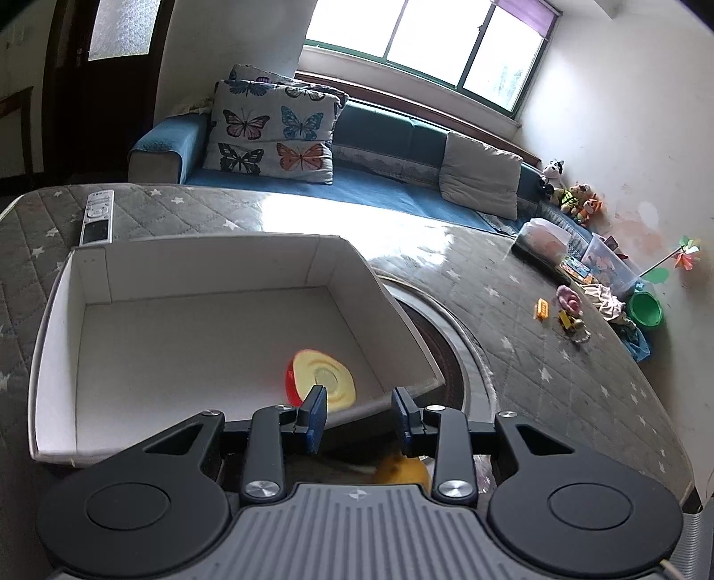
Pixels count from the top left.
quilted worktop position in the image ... column 558, row 357
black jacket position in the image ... Not in the image
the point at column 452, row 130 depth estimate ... 6.8 feet
